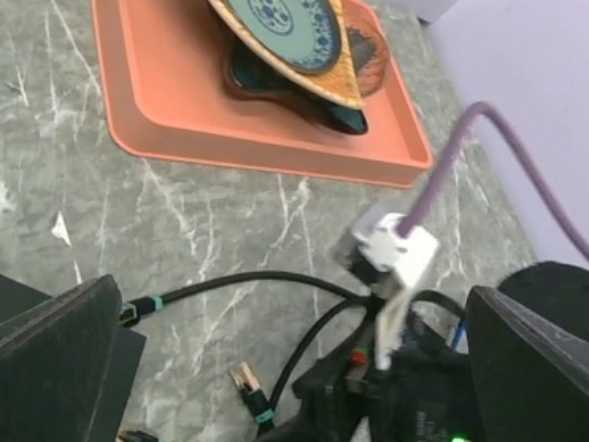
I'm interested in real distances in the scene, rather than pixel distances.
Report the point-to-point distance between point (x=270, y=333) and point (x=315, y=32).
That's roughly 29.2 cm.

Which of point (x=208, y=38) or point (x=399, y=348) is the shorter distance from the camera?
Point (x=399, y=348) sits closer.

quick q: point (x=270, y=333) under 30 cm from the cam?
No.

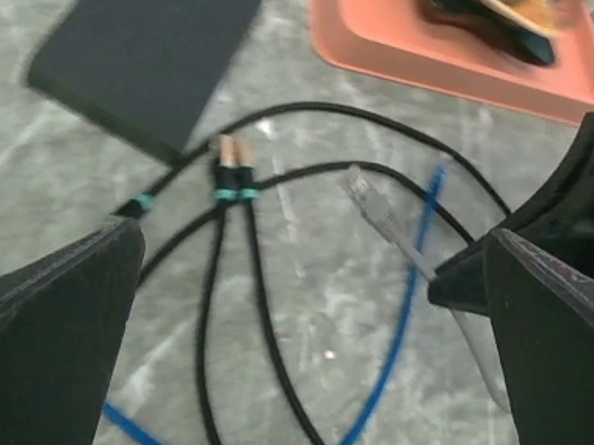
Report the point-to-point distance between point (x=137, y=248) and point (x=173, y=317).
That's roughly 21.2 cm.

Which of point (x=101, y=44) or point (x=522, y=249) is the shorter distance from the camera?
Point (x=522, y=249) sits closer.

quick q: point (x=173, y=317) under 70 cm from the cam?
Yes.

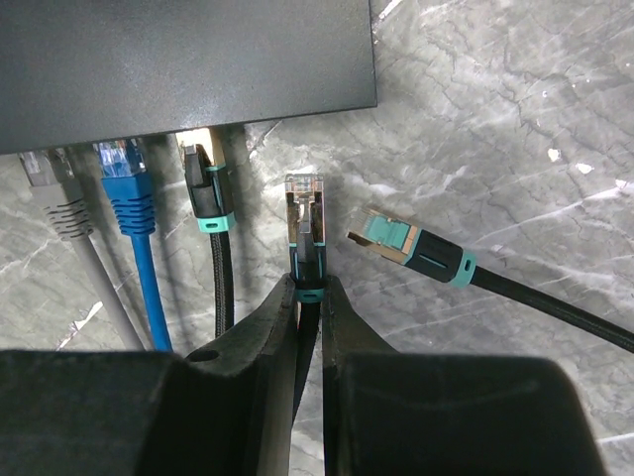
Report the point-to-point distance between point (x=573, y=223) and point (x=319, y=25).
That's roughly 10.5 cm.

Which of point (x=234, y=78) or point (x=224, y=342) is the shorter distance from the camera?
Point (x=224, y=342) sits closer.

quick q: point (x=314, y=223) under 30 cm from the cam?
Yes.

